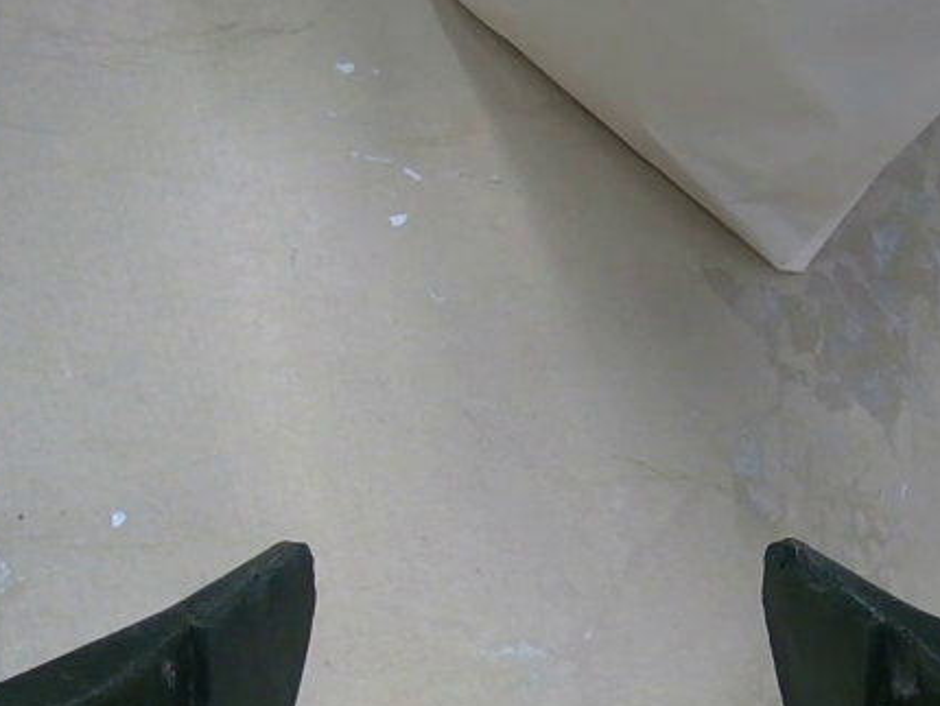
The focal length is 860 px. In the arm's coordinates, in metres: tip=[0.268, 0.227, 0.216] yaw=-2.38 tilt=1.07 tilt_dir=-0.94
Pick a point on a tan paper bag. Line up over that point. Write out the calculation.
Tan paper bag: pixel (770, 62)
Spot straight below the gripper: (422, 586)
Offset right in the image ≈ 0.100 m
Offset up in the image ≈ 0.170 m
Image right, in the arm's axes = (cos(yaw), sin(yaw)) = (cos(-2.38), sin(-2.38)) = (-0.724, -0.690)
Image up, in the arm's axes = (-sin(yaw), cos(yaw)) = (0.690, -0.724)
Move = offset right · image right + offset up · image up = 0.100 · (-0.724, -0.690) + 0.170 · (0.690, -0.724) = (0.045, -0.192) m
Target = tip + move = (0.268, 0.227) + (0.045, -0.192) = (0.313, 0.035) m
Length of the move = √(0.045² + (-0.192)²) = 0.197 m
Lined up before the move (within 0.02 m)? 0.197 ≥ 0.02, so no
